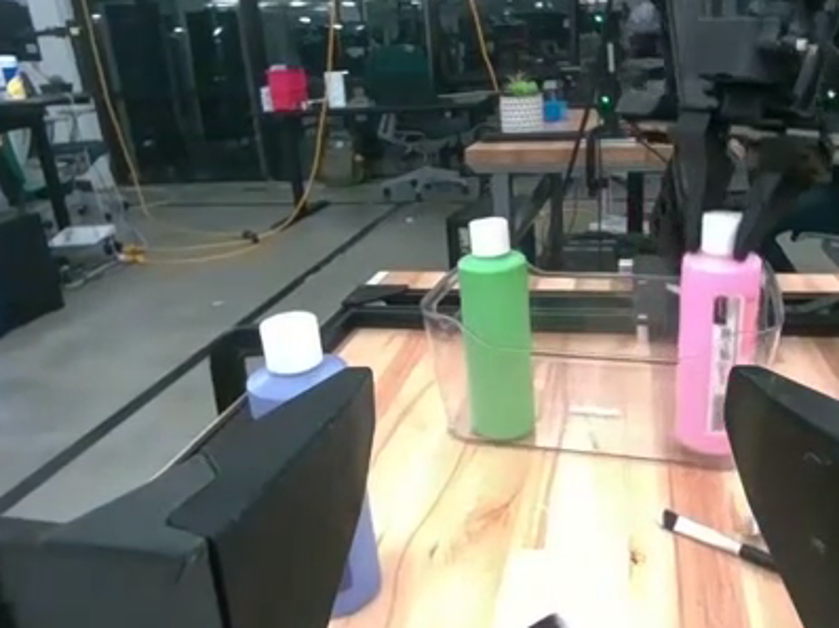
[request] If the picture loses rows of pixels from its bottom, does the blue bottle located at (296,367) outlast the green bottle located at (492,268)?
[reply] no
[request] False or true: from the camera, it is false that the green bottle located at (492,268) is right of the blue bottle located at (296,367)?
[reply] false
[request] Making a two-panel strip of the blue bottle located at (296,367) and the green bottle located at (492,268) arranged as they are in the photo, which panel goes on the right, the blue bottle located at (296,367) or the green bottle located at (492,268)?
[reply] the green bottle
